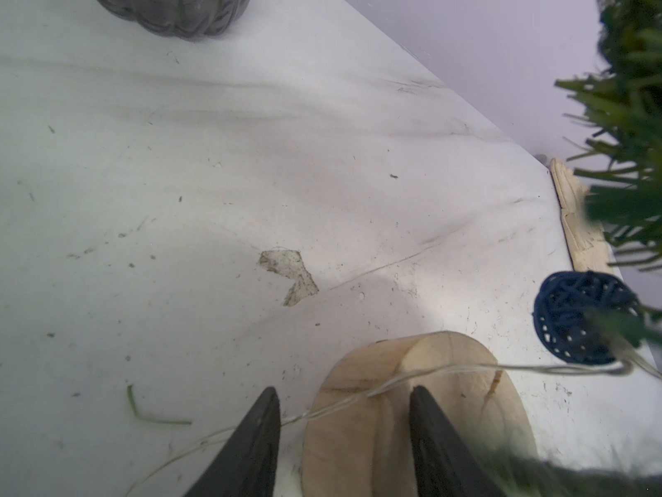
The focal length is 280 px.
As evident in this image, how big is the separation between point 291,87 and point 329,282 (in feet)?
0.430

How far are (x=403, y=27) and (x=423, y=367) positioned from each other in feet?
1.167

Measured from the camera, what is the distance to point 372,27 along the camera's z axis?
28.8cm

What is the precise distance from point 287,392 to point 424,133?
9.65 inches

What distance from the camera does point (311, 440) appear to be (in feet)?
0.378

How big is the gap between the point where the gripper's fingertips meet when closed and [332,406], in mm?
20

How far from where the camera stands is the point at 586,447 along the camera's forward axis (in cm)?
22.6

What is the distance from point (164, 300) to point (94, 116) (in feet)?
0.267

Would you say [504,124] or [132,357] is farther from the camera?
[504,124]

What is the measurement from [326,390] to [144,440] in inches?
2.60

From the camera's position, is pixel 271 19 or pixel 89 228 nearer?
pixel 89 228

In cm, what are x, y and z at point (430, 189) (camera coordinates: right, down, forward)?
(8.8, -4.8, 23.9)

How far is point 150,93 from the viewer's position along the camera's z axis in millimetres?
142

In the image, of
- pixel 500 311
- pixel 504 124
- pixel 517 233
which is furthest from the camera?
pixel 504 124

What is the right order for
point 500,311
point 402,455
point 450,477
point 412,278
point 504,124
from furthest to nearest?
point 504,124 → point 500,311 → point 412,278 → point 402,455 → point 450,477

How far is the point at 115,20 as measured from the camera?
14.6cm

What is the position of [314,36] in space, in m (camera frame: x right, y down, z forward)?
(-0.012, -0.163, 0.228)

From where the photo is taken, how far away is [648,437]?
0.969 ft

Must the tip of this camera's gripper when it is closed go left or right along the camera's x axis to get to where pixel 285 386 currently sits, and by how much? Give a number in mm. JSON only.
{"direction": "left", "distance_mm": 26}

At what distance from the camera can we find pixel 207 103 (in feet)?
0.513

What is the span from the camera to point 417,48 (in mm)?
331

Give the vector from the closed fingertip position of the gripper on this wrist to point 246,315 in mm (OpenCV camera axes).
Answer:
(-44, -21, 33)

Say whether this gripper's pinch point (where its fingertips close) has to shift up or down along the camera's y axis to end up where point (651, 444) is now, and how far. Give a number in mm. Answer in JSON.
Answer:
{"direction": "down", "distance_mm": 157}

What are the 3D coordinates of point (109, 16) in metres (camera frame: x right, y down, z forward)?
(-0.110, -0.108, 0.145)

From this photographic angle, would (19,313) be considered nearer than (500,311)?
Yes

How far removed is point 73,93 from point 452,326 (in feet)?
0.780

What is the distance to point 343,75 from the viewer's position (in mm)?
231
